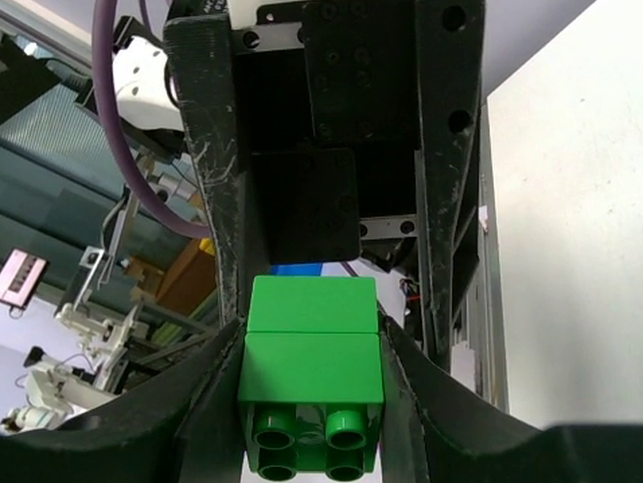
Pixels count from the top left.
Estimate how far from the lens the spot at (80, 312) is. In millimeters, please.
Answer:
2846mm from the camera.
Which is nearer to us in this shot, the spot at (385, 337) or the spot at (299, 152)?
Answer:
The spot at (385, 337) is in front.
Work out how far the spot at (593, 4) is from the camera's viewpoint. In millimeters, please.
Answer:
Its depth is about 651mm.
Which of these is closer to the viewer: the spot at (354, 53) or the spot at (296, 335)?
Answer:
That would be the spot at (296, 335).
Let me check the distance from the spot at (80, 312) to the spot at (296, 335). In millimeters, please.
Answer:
About 3034mm.
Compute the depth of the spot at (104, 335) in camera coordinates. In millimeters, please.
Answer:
Estimated at 2830mm.
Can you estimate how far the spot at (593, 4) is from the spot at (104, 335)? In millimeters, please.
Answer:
I get 2764mm.
